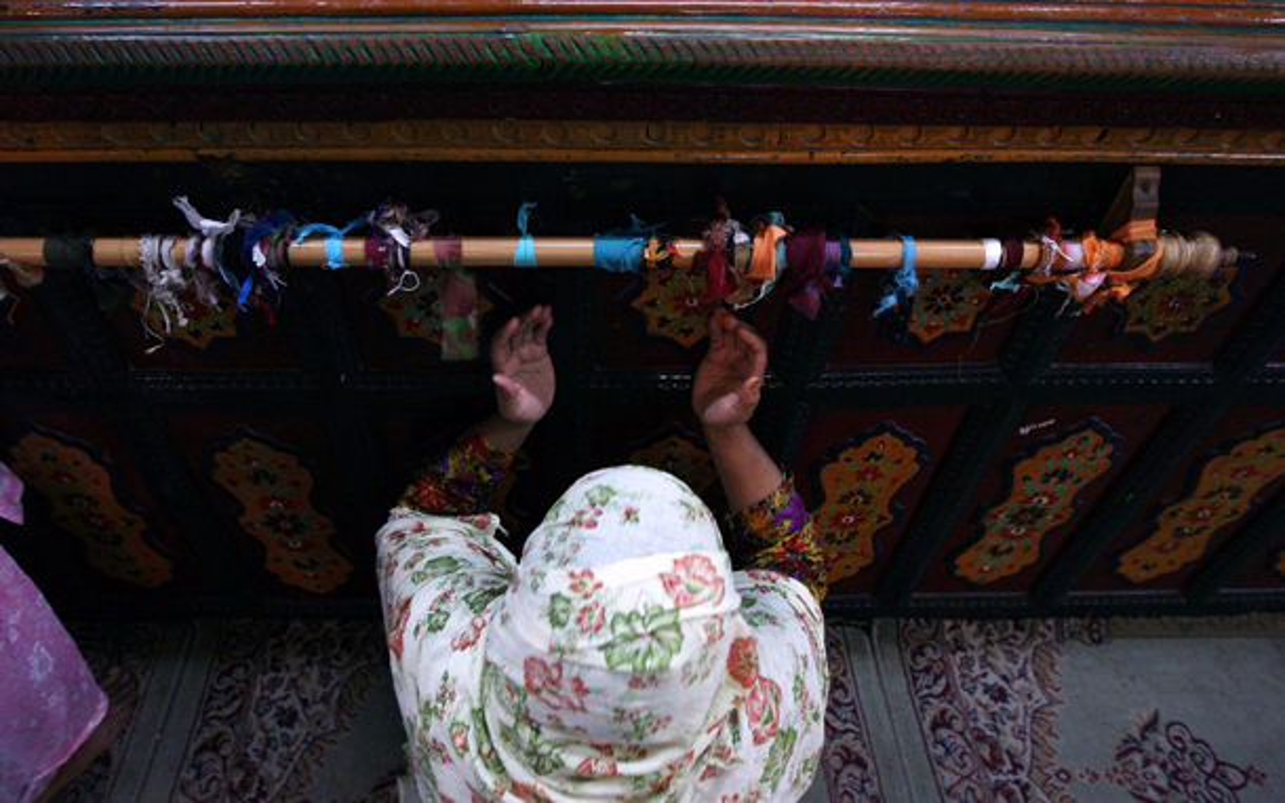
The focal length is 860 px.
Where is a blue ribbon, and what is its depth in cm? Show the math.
Pixel: (249, 249)
Opposite edges: (236, 304), (277, 211)
Span in the image = √((277 - 236)² + (304 - 211)²) = 102 px
Actual span ≈ 12.6 cm
Depth = focal length · actual span / span in the image = 860 · 12.6 / 102 = 106.2 cm
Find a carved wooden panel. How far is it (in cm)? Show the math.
Pixel: (1039, 494)
Opposite edges: (942, 591), (1147, 405)
Span in the image = √((1147 - 942)² + (591 - 405)²) = 277 px
Actual span ≈ 51.4 cm
Depth = focal length · actual span / span in the image = 860 · 51.4 / 277 = 159.6 cm
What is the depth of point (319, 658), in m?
1.801
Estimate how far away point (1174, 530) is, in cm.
170.9
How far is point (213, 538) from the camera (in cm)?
160.6
